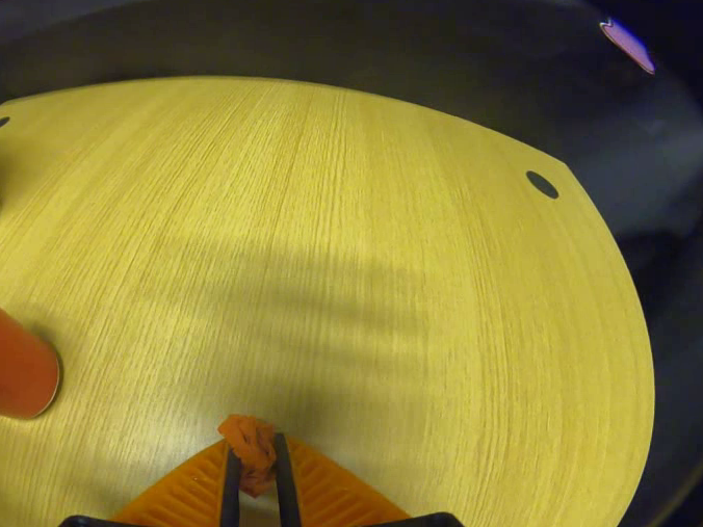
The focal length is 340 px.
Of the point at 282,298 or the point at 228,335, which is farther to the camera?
the point at 282,298

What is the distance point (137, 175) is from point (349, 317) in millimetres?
222

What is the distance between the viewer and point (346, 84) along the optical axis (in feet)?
1.423

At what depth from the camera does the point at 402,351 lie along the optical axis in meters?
0.199

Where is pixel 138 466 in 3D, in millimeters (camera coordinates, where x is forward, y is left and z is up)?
(116, 103, -119)

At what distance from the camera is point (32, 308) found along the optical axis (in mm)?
145

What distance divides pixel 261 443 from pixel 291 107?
38.5 cm

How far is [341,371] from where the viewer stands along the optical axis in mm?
181

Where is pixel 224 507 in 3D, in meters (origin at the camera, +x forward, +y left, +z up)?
(0.067, 0.031, -0.080)

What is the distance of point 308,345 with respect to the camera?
18.5 centimetres

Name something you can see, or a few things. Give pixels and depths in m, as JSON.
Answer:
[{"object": "wooden table", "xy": [317, 252], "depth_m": 0.228}, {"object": "orange crumpled paper", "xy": [250, 437], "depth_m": 0.117}]

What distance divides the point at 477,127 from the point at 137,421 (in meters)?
0.573

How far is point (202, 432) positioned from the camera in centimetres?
13.9

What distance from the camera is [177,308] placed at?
17.7 cm

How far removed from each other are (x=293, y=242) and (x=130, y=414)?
0.162 m

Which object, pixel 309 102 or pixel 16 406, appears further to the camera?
pixel 309 102

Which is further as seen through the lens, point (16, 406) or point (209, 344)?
point (209, 344)

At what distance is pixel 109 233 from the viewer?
0.642 ft
